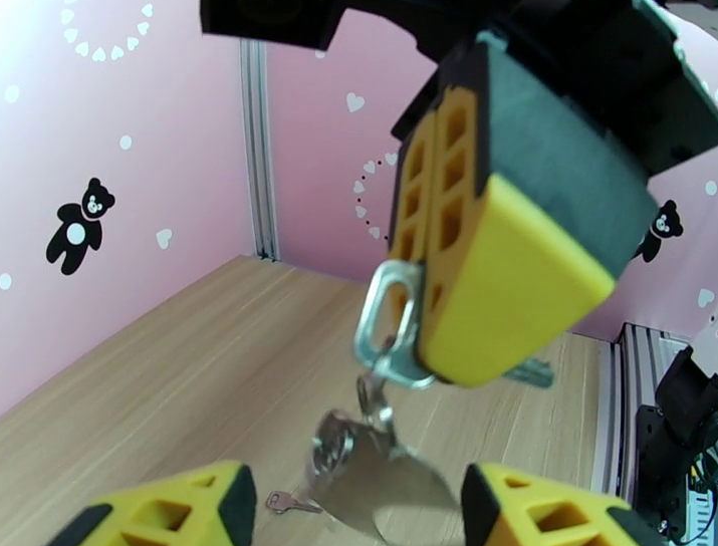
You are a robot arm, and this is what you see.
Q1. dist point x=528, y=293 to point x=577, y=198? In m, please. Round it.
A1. 0.02

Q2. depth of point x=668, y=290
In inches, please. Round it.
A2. 22

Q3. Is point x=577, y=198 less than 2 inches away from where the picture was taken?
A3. No.

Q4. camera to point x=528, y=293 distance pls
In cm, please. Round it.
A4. 7

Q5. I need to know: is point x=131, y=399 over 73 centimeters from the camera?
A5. No.

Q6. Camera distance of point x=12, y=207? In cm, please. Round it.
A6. 41

